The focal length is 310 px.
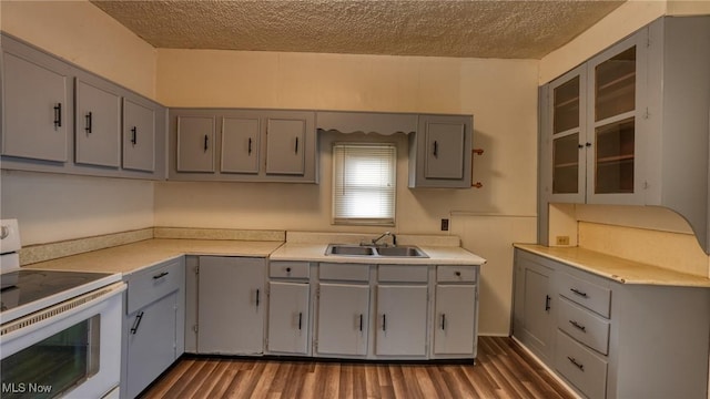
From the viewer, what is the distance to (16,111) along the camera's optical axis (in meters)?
1.49

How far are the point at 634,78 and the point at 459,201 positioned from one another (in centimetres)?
152

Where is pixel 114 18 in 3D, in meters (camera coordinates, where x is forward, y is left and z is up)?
(2.46, 1.90, 1.44)

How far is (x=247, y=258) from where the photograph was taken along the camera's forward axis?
2445 millimetres

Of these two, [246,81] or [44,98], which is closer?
[44,98]

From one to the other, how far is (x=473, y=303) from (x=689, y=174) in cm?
150

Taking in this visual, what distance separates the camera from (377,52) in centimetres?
295

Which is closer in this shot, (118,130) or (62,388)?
(62,388)

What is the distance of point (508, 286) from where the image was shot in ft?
9.95

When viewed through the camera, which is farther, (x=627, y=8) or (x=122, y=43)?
(x=122, y=43)

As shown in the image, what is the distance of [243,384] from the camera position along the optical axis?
2.17m

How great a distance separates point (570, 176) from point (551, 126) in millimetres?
535

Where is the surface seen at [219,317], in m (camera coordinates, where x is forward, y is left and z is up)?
(2.44, 1.07, -0.93)

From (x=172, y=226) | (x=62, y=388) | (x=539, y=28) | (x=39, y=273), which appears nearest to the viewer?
(x=62, y=388)

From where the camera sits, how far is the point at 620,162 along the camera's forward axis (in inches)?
81.3

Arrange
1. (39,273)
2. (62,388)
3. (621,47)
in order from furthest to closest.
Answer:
(621,47), (39,273), (62,388)

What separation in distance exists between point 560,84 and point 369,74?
5.50 ft

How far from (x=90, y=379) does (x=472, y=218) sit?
2937 millimetres

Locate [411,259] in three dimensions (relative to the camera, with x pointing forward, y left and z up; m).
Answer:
(2.38, -0.43, -0.46)

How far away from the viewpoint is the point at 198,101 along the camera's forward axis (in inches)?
118

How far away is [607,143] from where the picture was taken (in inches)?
86.0

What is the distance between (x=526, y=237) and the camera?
3029 mm

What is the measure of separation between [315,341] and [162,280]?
1.19 meters
